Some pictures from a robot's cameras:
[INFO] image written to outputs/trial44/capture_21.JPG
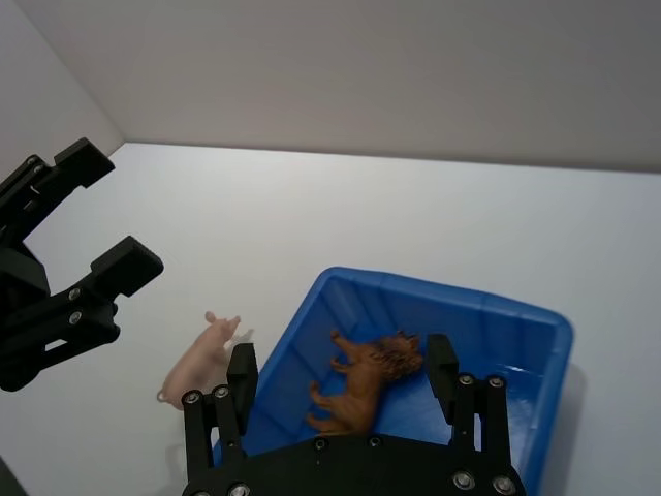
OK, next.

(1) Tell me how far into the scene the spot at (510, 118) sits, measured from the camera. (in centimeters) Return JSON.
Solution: {"value_cm": 41.1}
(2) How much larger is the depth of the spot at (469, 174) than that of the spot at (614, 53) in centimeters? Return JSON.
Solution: {"value_cm": 12.3}
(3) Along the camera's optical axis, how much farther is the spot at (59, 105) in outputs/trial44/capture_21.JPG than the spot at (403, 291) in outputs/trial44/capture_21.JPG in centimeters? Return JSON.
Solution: {"value_cm": 45.0}
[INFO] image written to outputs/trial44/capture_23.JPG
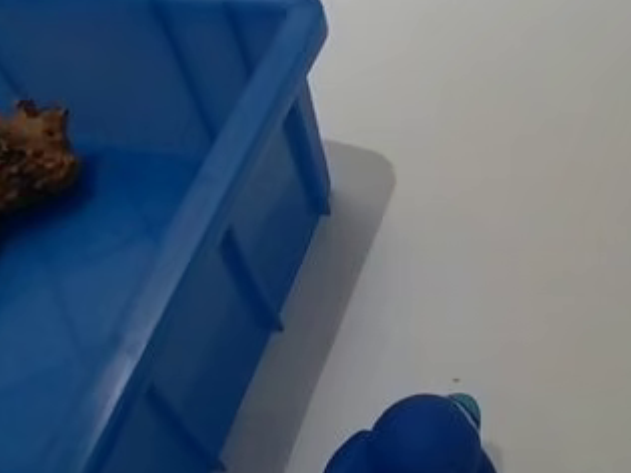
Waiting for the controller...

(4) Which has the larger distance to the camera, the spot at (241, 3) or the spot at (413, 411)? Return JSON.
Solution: {"value": "spot at (241, 3)"}
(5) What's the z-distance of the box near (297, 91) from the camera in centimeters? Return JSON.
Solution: {"value_cm": 21.9}
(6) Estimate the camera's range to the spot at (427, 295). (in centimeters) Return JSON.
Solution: {"value_cm": 24.7}
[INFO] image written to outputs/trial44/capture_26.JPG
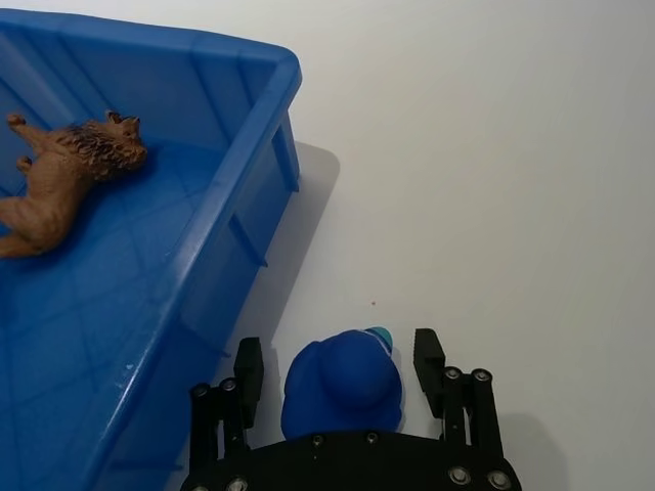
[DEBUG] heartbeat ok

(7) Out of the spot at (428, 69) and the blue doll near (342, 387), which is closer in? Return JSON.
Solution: {"value": "blue doll near (342, 387)"}
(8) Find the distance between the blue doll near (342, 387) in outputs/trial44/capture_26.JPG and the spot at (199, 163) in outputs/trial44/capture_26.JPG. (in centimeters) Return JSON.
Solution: {"value_cm": 15.8}
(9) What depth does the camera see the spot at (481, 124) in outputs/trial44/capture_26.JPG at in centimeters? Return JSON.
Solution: {"value_cm": 23.6}
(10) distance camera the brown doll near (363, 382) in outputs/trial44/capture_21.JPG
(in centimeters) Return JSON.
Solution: {"value_cm": 29.6}
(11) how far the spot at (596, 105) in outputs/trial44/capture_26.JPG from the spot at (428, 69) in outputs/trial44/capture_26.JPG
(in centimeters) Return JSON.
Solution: {"value_cm": 10.1}
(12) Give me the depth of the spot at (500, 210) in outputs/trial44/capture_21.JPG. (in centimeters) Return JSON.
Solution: {"value_cm": 39.9}
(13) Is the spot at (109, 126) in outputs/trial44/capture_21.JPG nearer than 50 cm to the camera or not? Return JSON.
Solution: {"value": false}
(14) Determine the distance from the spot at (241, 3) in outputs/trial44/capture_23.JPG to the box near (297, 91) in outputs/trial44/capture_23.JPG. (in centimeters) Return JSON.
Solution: {"value_cm": 3.4}
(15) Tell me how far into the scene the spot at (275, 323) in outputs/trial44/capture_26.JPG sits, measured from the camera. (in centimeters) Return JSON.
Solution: {"value_cm": 19.1}
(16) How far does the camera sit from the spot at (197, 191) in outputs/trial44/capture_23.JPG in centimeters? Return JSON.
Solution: {"value_cm": 19.4}
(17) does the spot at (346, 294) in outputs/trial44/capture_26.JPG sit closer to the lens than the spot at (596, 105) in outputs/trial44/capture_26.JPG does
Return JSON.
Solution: {"value": true}
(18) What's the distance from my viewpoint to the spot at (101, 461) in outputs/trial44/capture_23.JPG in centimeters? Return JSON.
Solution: {"value_cm": 15.9}
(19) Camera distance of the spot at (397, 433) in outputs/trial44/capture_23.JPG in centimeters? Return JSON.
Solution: {"value_cm": 17.5}
